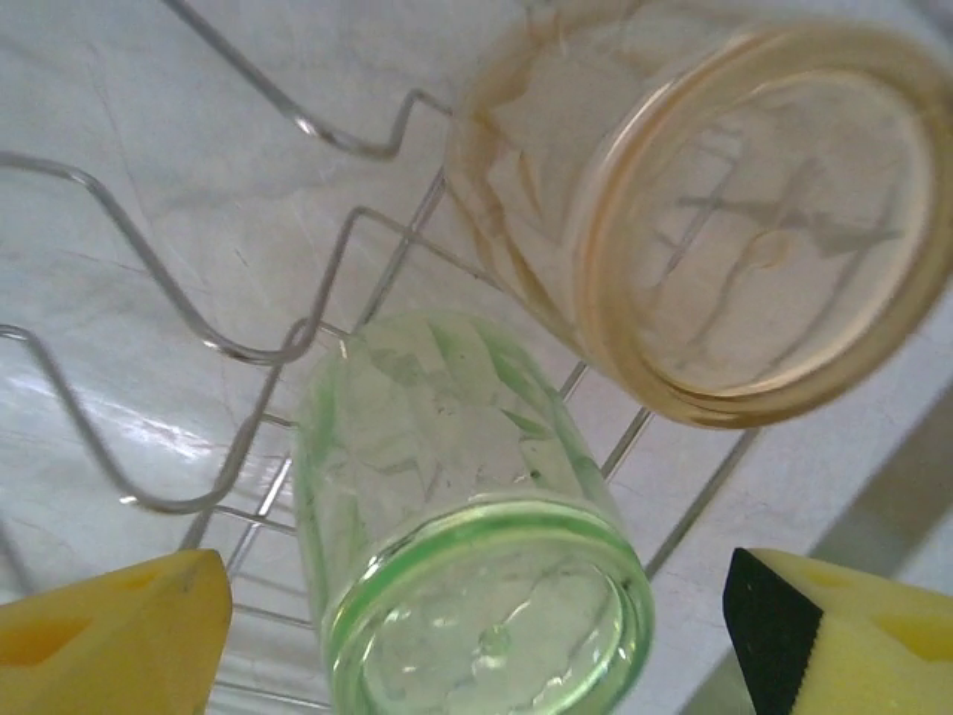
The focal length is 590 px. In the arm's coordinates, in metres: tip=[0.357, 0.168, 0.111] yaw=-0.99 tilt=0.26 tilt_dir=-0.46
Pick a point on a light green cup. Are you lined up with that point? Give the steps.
Light green cup: pixel (469, 566)
Spot straight below the gripper: (478, 580)
Offset right in the image ≈ -0.002 m
Offset up in the image ≈ 0.005 m
Image right, in the arm's axes = (cos(yaw), sin(yaw)) = (cos(-0.99), sin(-0.99)) = (0.549, -0.836)
Image up, in the arm's axes = (-sin(yaw), cos(yaw)) = (0.836, 0.549)
Move = offset right × image right + offset up × image up = -0.002 × (0.549, -0.836) + 0.005 × (0.836, 0.549) = (0.003, 0.004) m
Target = tip + move = (0.357, 0.168) + (0.003, 0.004) = (0.360, 0.172) m
Distance to move = √(0.003² + 0.004²) = 0.005 m
Lined up (within 0.02 m)? 0.005 < 0.02, so yes
